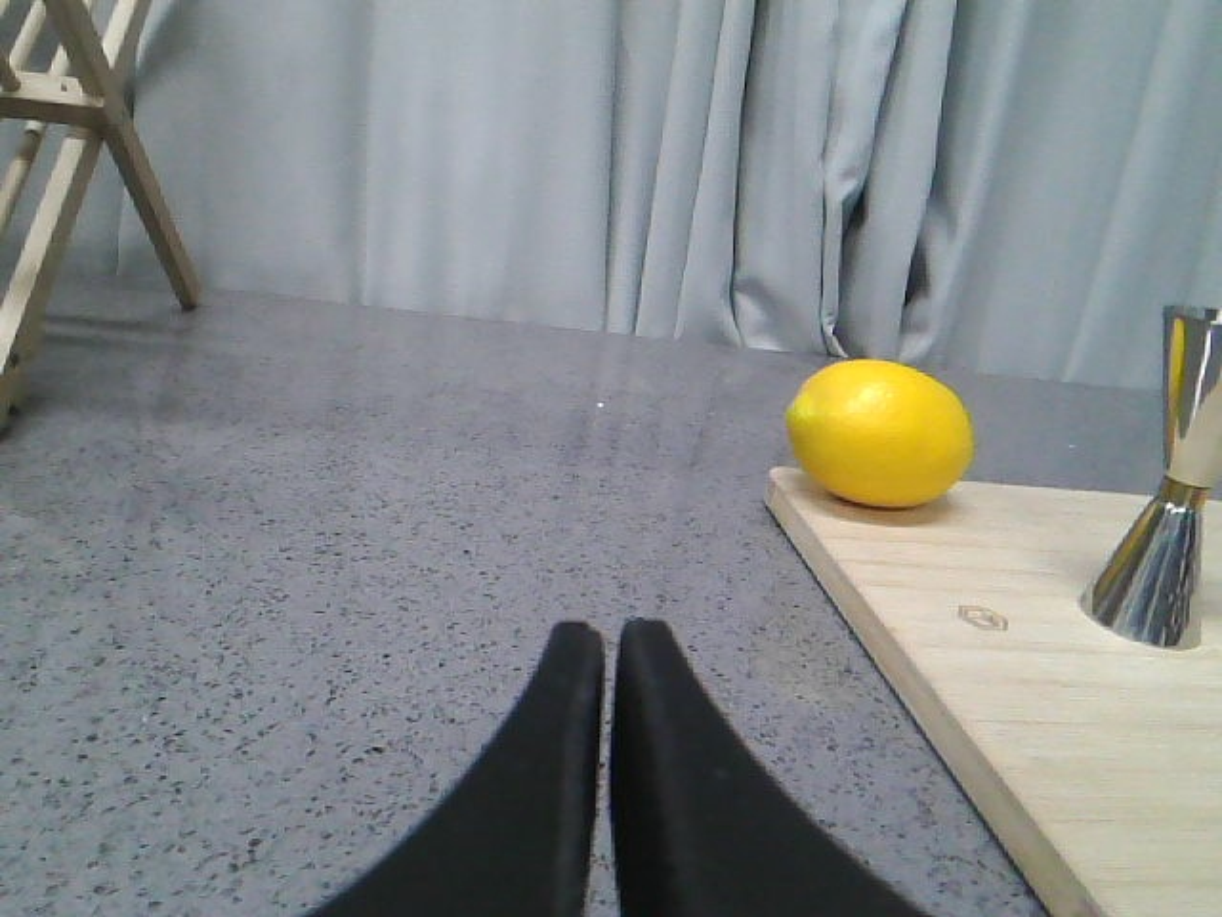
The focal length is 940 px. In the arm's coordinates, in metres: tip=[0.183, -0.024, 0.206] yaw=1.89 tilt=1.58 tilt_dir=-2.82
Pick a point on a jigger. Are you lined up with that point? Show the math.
Jigger: at (1169, 512)
Where the gripper would land if lowered vertically: below the picture
Offset right in the picture: about 0.209 m
Offset up in the picture: about 0.204 m
Picture right, in the arm's axes = (cos(yaw), sin(yaw)) = (cos(1.89), sin(1.89)) = (-0.314, 0.949)
Picture up, in the arm's axes = (-sin(yaw), cos(yaw)) = (-0.949, -0.314)
Move = offset right * picture right + offset up * picture up = 0.209 * (-0.314, 0.949) + 0.204 * (-0.949, -0.314) = (-0.259, 0.134) m
New position = tip + move = (0.183, -0.024) + (-0.259, 0.134) = (-0.076, 0.110) m
Distance to move = sqrt((-0.259)^2 + 0.134^2) = 0.292 m
Lined up (within 0.02 m)? 0.292 >= 0.02, so no
